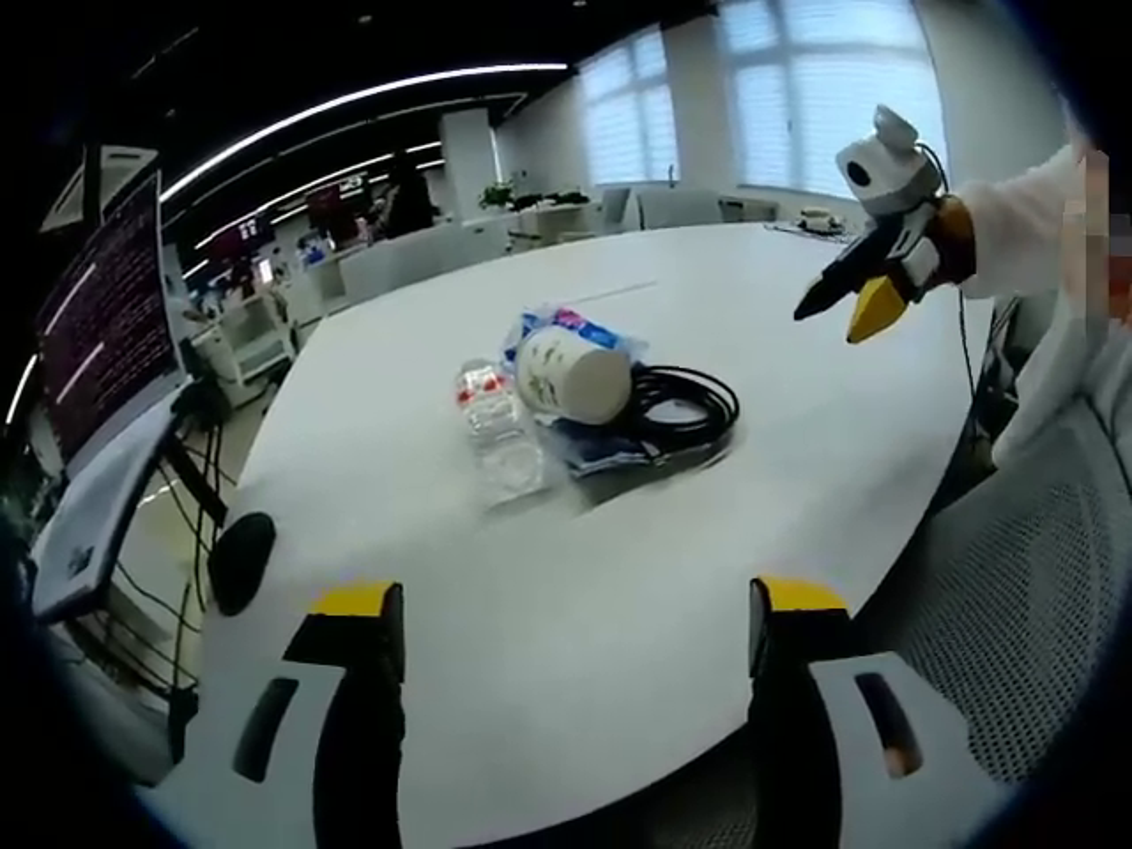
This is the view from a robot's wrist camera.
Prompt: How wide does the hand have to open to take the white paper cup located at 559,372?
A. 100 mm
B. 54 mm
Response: B

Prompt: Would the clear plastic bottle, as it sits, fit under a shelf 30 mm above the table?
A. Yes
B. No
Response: B

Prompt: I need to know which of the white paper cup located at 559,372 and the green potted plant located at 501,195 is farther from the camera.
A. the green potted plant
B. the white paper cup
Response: A

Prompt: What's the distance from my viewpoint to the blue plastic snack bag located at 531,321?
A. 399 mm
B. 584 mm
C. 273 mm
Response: A

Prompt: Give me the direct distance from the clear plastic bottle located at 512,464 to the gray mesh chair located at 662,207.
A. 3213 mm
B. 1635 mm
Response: B

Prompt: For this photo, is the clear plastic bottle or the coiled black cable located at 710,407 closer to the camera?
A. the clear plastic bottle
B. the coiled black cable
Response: A

